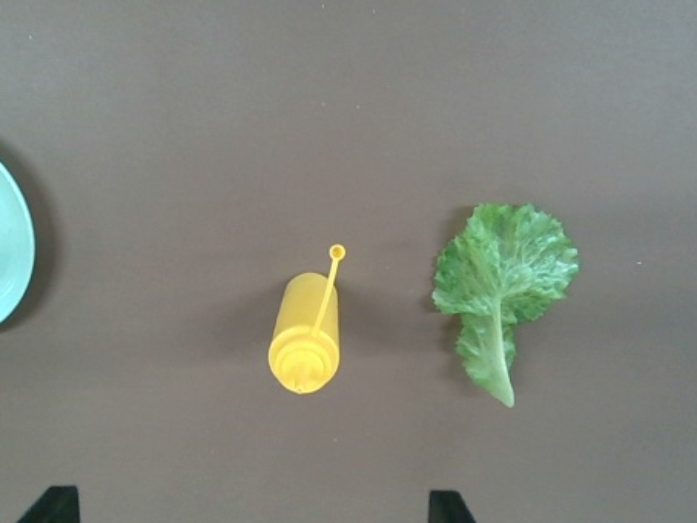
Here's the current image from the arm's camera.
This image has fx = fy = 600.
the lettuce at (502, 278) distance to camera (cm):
51
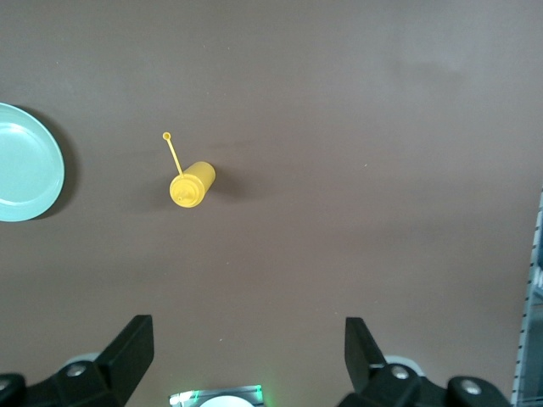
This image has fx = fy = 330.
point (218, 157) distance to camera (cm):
58
